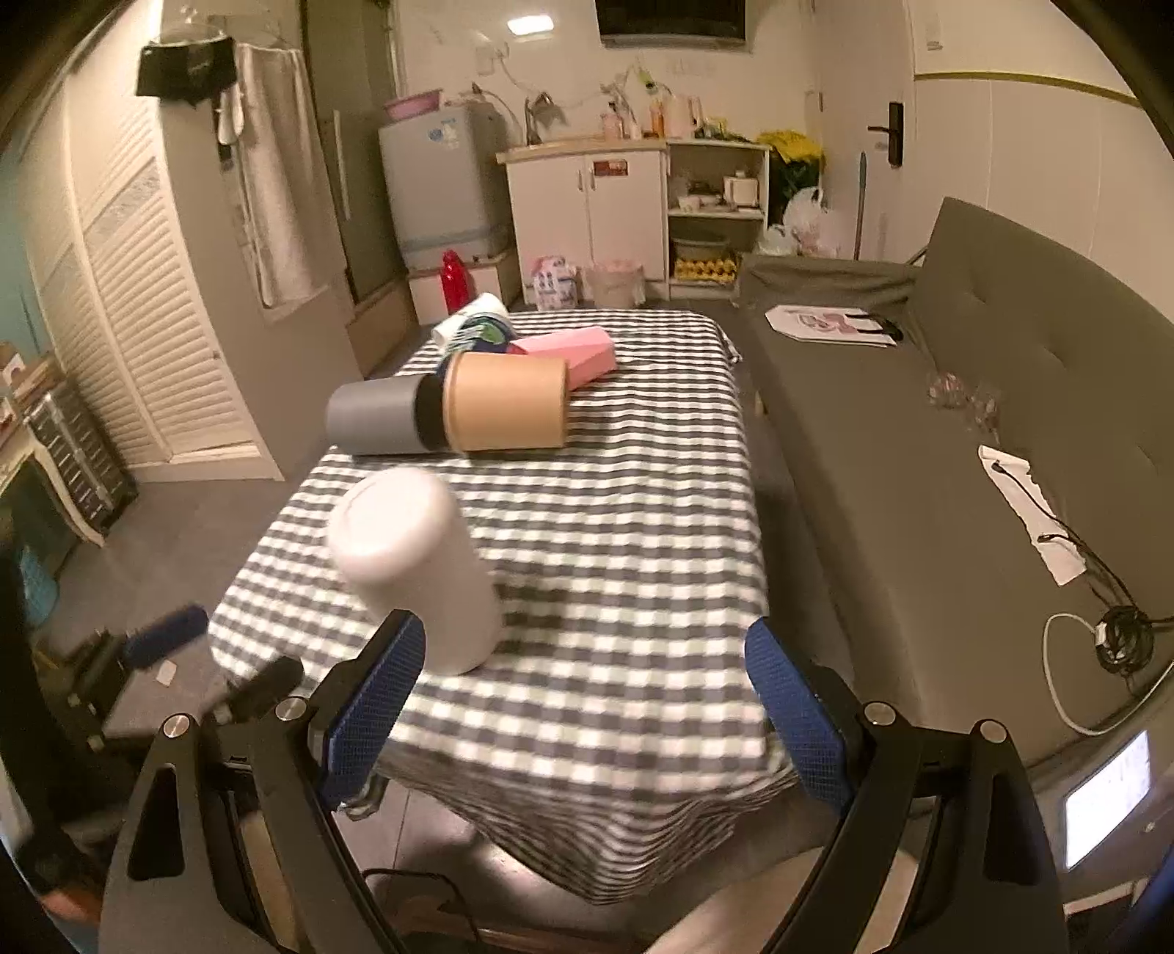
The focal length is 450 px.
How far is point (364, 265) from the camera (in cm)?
163.4
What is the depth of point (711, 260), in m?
1.93
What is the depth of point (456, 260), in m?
1.80
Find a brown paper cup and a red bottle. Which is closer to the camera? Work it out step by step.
Brown paper cup: pixel (503, 402), depth ≈ 32.6 cm
Red bottle: pixel (454, 276), depth ≈ 181.1 cm
Compare the depths: 32.6 < 181.1
Answer: brown paper cup
